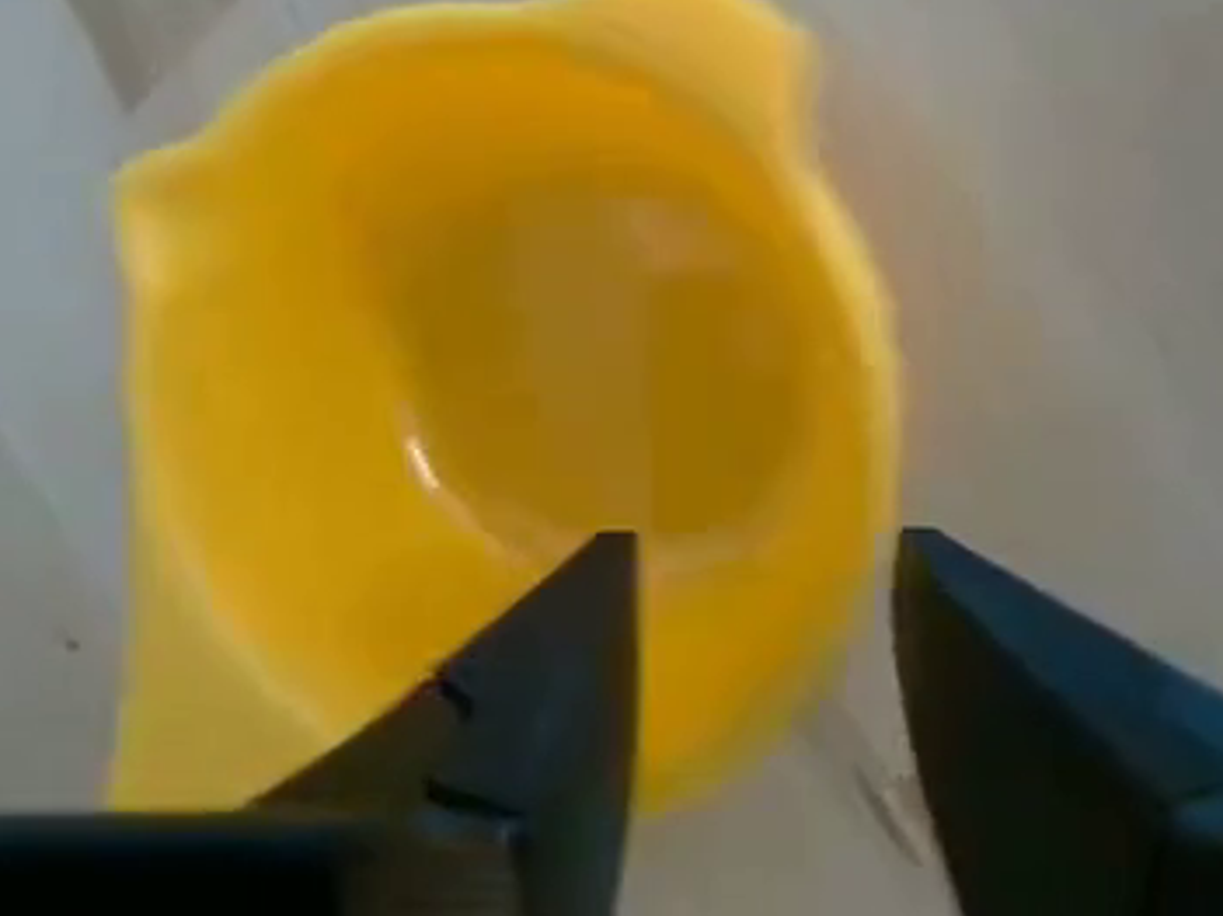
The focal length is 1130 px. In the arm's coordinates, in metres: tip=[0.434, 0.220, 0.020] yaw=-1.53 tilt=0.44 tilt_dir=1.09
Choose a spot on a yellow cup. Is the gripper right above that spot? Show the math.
Yellow cup: pixel (506, 332)
Spot straight below the gripper: (804, 552)
Gap right in the picture ≈ -0.035 m
Gap up in the picture ≈ 0.021 m
Picture right, in the arm's axes = (cos(yaw), sin(yaw)) = (cos(-1.53), sin(-1.53)) = (0.041, -0.999)
Picture up, in the arm's axes = (-sin(yaw), cos(yaw)) = (0.999, 0.041)
Move = gap right × picture right + gap up × picture up = -0.035 × (0.041, -0.999) + 0.021 × (0.999, 0.041) = (0.020, 0.036) m
Goal = tip + move = (0.434, 0.220) + (0.020, 0.036) = (0.454, 0.256) m
Distance to move = √(0.020² + 0.036²) = 0.041 m
Lined up (within 0.02 m)? 0.041 ≥ 0.02, so no
